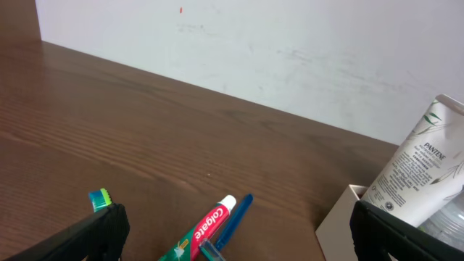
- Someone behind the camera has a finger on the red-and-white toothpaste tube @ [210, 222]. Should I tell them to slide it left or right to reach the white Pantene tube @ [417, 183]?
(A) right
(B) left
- A
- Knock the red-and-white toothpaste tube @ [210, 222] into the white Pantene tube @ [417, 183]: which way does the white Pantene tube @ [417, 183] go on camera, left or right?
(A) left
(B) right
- B
